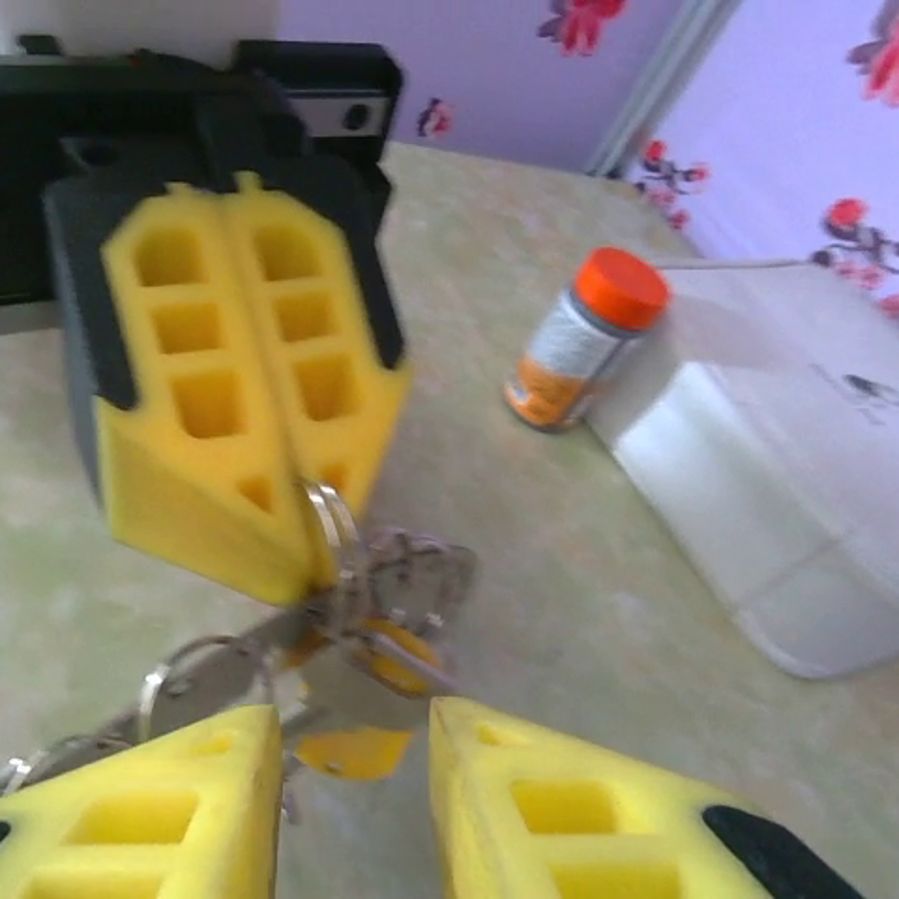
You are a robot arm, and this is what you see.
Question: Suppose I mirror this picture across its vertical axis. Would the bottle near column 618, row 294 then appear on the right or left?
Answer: Left

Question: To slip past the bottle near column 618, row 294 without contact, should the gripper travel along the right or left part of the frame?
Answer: Left

